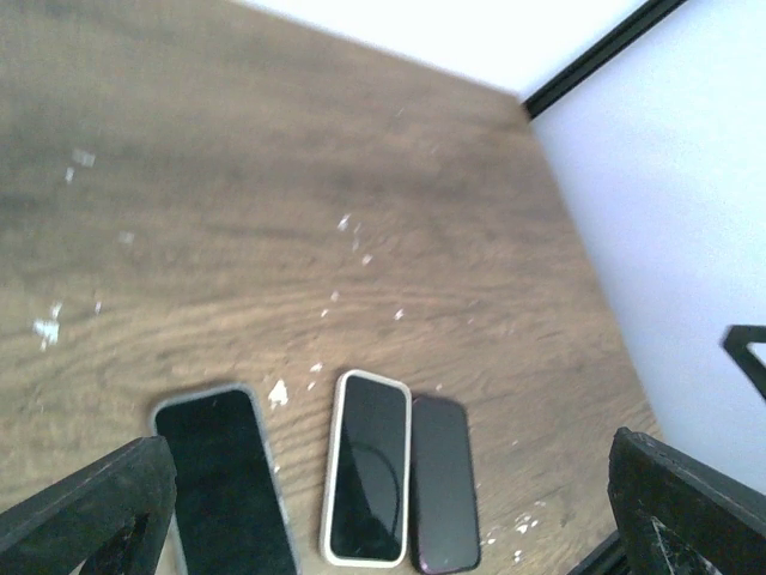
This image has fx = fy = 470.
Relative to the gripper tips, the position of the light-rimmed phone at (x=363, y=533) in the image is lower.
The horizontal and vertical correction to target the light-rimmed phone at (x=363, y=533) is 2.0 cm left and 25.4 cm down.
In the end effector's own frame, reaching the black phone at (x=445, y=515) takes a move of 5.1 cm right, 28.6 cm down and 22.3 cm forward.
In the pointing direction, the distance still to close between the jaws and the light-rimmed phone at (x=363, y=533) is 18.0 cm.
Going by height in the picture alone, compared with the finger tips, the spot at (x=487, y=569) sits lower.
